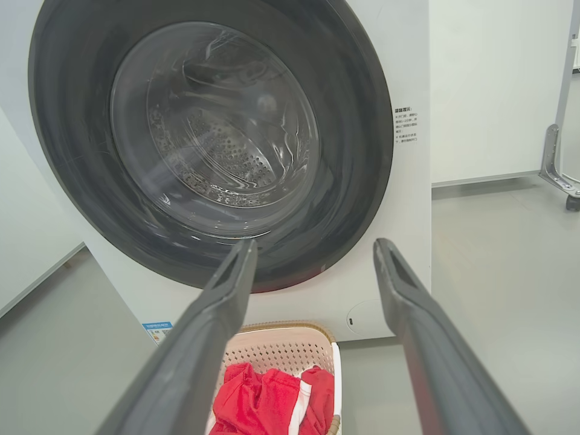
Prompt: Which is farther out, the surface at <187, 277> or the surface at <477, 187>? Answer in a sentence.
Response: Comparing the surface at <187, 277> with the surface at <477, 187>, the object at greater depth is the surface at <477, 187>.

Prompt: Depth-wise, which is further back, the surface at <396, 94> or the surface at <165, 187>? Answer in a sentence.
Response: Of the surface at <396, 94> and the surface at <165, 187>, the camera is farther from the surface at <165, 187>.

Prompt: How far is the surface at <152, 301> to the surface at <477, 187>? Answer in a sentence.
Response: The surface at <152, 301> and the surface at <477, 187> are 111.6 cm apart.

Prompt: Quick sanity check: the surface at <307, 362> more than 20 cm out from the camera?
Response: yep

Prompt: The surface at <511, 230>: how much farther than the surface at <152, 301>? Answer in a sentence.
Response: The surface at <511, 230> sits deeper in the scene than the surface at <152, 301>, by 18.8 cm.

